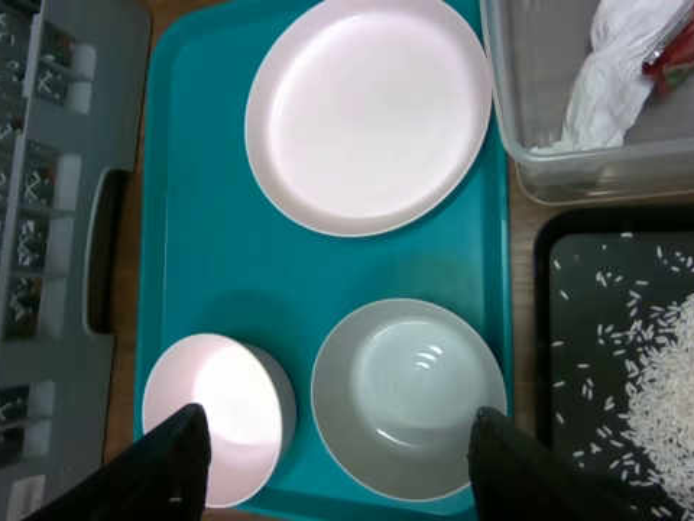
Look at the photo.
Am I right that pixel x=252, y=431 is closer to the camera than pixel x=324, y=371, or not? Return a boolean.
false
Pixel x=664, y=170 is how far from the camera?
roughly 9.9 inches
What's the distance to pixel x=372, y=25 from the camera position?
roughly 13.9 inches
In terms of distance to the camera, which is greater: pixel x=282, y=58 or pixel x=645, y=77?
pixel x=282, y=58
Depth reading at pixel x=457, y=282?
roughly 12.8 inches
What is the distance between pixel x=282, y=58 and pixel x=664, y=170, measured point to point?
roughly 10.7 inches
